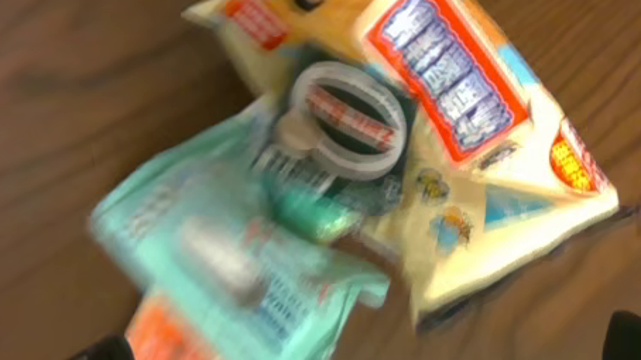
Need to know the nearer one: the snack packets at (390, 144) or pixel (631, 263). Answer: The snack packets at (390, 144).
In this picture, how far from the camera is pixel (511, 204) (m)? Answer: 0.199 m.
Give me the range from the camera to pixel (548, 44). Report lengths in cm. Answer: 27.3 cm.
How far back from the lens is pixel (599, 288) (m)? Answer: 0.244 m.
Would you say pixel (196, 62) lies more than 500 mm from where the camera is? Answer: Nope.
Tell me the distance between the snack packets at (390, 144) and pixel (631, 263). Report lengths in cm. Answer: 16.5 cm.
